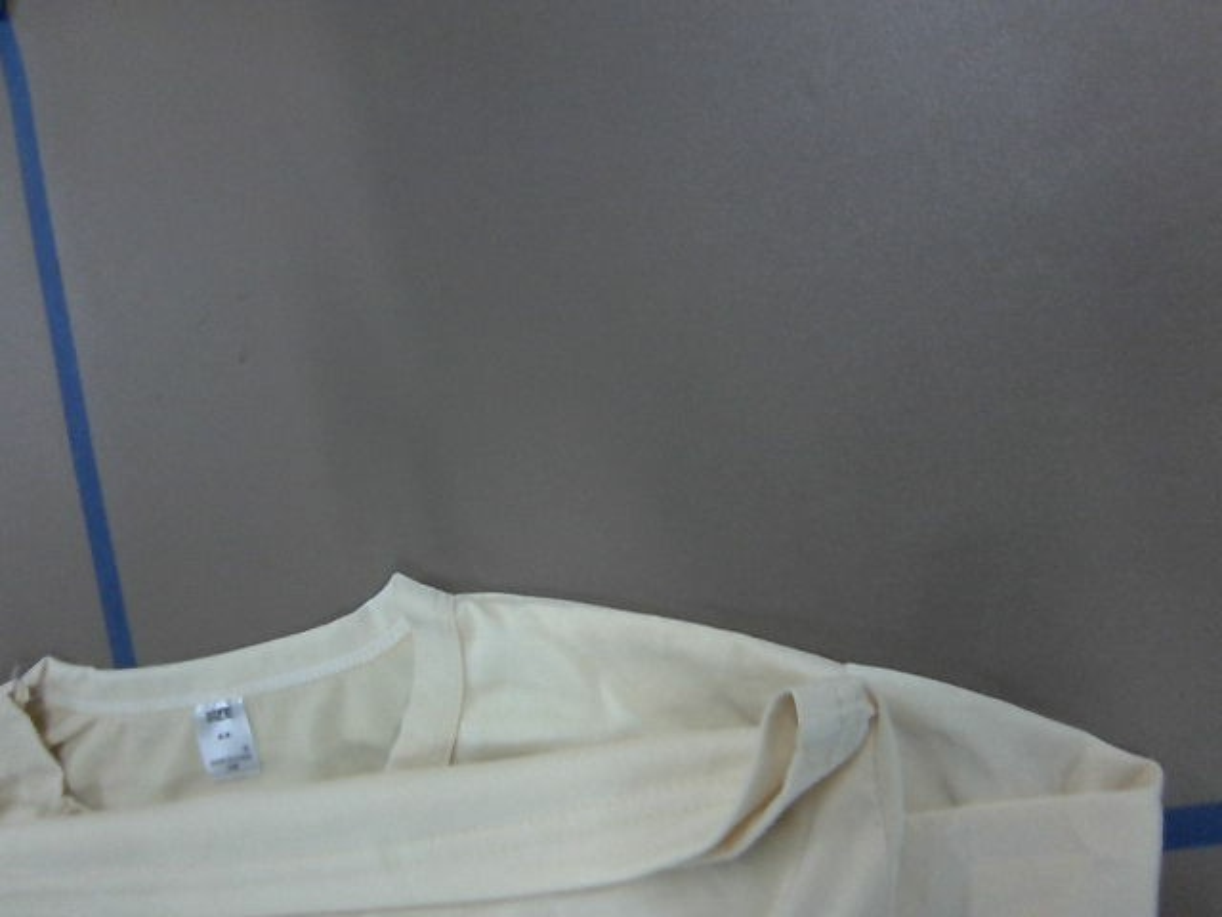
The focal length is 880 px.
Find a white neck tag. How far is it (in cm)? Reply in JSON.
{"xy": [222, 726], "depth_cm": 29.1}
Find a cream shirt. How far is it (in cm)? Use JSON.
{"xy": [499, 755], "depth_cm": 25.9}
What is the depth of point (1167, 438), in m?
0.213
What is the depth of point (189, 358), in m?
0.302
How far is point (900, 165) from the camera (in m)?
0.233
